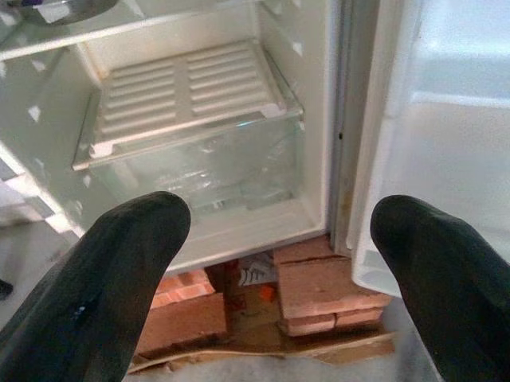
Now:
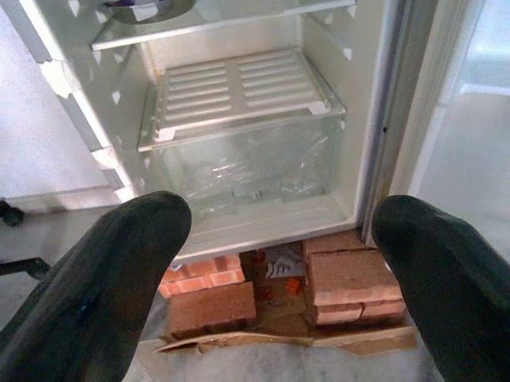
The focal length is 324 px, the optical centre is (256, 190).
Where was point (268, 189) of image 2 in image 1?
[230, 196]
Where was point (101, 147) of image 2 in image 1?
[15, 175]
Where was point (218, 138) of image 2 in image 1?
[165, 150]
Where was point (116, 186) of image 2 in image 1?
[46, 213]
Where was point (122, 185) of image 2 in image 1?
[52, 212]
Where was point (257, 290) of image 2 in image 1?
[230, 299]
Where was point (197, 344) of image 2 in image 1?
[167, 363]
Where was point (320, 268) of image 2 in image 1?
[289, 280]
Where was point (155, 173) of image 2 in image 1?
[99, 192]
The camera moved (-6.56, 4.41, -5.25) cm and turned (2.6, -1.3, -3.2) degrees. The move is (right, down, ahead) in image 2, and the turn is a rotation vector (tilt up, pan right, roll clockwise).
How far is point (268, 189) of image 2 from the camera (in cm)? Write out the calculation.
In image 1: (230, 196)
Lens distortion: small
Without the rotation = (230, 196) rotated by (-2.6, 1.3, 3.2) degrees = (237, 209)
Disparity in x = 237 − 268 = -31 px
Pixels from centre = 237 − 256 = -19 px
Depth = (focal length × move right − pixels from centre × move ahead) ÷ disparity = (324 × (-6.56) − (-19) × (-5.25)) ÷ (-31) = (-2125.44 − 99.75) ÷ (-31) = -2225.19 ÷ (-31) = 71.8 cm
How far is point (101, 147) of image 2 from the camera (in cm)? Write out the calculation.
In image 1: (15, 175)
Lens distortion: small
Without the rotation = (15, 175) rotated by (-2.6, 1.3, 3.2) degrees = (27, 177)
Disparity in x = 27 − 101 = -74 px
Pixels from centre = 27 − 256 = -229 px
Depth = (focal length × move right − pixels from centre × move ahead) ÷ disparity = (324 × (-6.56) − (-229) × (-5.25)) ÷ (-74) = (-2125.44 − 1202.25) ÷ (-74) = -3327.69 ÷ (-74) = 45.0 cm
